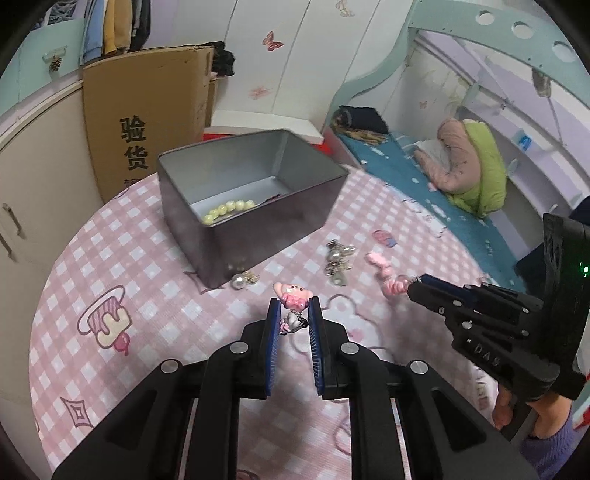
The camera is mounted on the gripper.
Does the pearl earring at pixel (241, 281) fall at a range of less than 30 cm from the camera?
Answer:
Yep.
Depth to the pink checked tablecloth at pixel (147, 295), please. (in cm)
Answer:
14.3 cm.
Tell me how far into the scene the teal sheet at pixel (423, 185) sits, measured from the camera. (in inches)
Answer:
46.2 in.
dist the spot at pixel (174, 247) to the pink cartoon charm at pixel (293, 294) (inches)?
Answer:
4.5 in.
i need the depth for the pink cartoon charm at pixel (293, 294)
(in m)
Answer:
0.130 m.
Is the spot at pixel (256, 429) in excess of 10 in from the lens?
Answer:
Nope.
